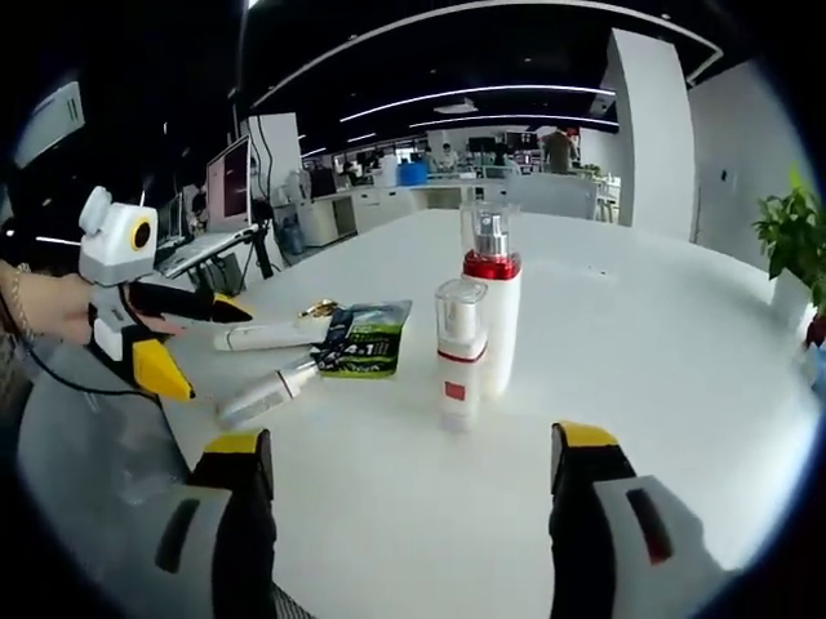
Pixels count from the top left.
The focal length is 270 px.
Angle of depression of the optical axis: 29 deg
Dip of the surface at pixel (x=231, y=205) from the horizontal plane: 78 deg
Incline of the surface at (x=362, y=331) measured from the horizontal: 2 deg
